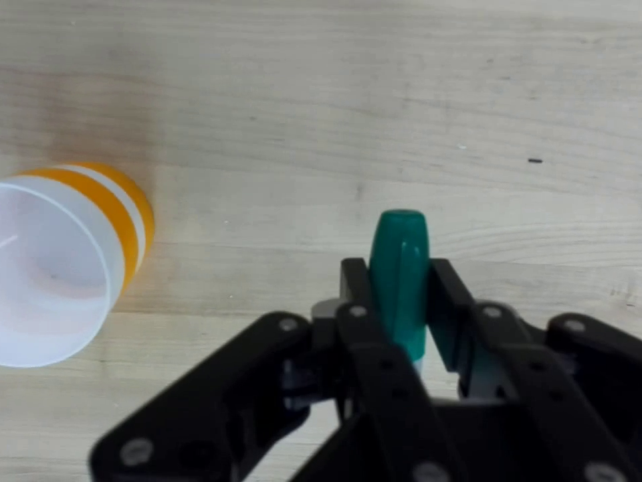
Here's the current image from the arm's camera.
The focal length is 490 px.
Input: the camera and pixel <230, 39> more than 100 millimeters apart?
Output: yes
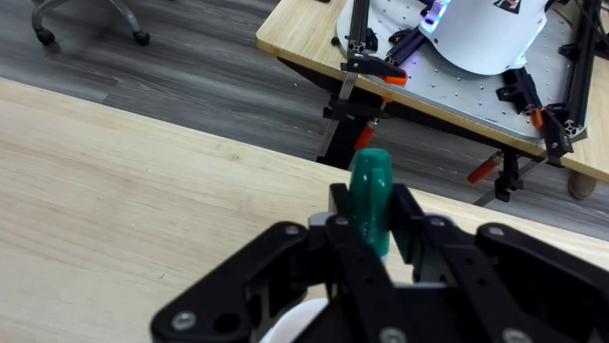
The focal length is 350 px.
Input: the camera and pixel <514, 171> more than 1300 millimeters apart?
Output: no
